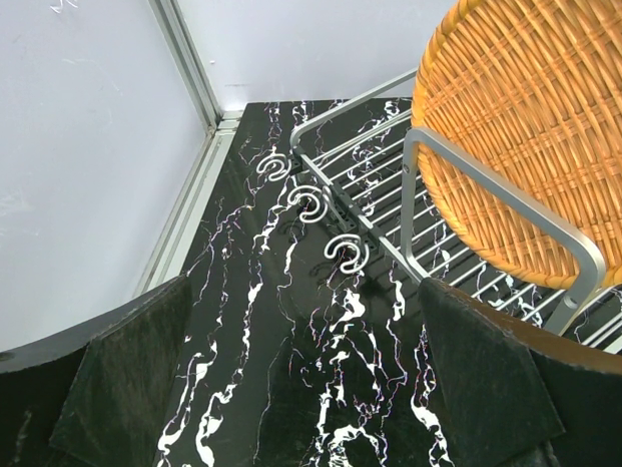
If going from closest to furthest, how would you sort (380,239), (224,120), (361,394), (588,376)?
(588,376) → (361,394) → (380,239) → (224,120)

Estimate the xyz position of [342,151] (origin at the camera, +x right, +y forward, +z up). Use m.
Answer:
(0.050, 0.626, 0.130)

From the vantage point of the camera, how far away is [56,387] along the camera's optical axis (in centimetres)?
6.8

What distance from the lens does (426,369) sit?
402 mm

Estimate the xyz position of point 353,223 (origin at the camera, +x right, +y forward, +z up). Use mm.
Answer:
(50, 463, 11)

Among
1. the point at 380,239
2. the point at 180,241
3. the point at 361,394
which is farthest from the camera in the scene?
the point at 180,241

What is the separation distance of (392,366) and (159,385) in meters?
0.336

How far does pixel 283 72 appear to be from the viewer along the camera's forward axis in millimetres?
685

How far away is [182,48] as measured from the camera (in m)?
0.647

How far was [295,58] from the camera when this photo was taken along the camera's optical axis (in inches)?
25.99

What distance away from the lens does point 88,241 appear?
487mm

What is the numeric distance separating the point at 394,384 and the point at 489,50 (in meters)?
0.315

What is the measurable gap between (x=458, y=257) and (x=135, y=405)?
441 millimetres

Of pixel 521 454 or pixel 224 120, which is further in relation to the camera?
pixel 224 120

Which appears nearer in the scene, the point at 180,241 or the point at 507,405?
the point at 507,405

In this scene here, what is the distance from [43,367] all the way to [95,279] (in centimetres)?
49.4

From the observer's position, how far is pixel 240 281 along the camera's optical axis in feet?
1.655

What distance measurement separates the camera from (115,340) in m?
0.089

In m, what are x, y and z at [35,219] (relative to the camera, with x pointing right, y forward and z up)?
(-0.293, 0.413, 0.014)

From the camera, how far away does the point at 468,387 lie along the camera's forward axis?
0.344 ft

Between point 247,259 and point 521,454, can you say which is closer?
point 521,454

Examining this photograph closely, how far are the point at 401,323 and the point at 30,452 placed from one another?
40.6 centimetres

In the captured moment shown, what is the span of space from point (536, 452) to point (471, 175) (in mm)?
192
